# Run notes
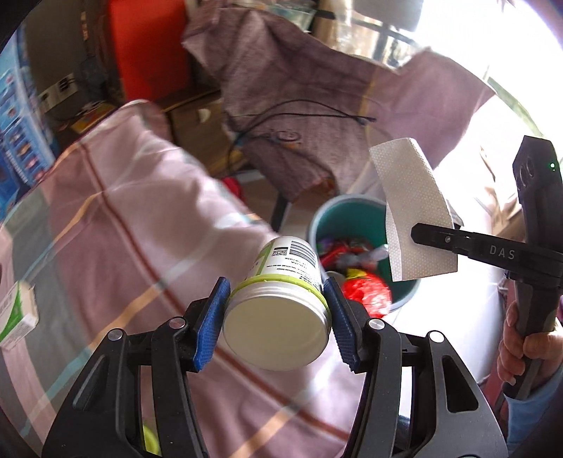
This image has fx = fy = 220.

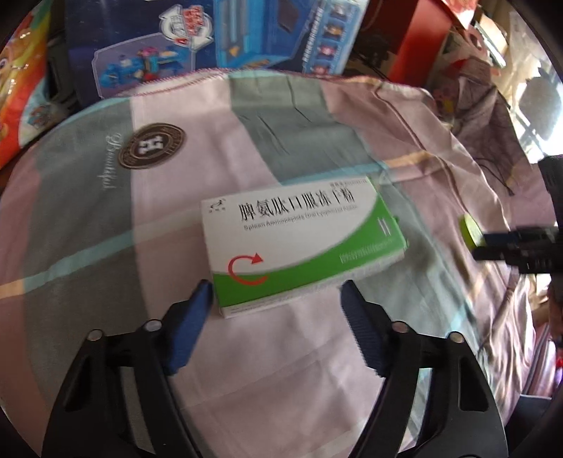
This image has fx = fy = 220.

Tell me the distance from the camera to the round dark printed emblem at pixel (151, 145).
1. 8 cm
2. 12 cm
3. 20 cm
3

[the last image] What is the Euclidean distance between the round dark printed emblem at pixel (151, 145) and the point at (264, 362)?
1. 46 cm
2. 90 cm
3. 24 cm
3

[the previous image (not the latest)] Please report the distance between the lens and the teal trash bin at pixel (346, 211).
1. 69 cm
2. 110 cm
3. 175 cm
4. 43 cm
4

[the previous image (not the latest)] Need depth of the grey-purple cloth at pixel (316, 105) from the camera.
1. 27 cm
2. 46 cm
2

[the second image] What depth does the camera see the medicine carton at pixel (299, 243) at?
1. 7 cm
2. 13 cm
2

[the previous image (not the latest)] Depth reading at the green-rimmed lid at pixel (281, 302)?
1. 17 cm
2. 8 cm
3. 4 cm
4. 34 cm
2

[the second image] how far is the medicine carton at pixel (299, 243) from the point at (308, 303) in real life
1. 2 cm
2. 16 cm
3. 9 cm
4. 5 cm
4

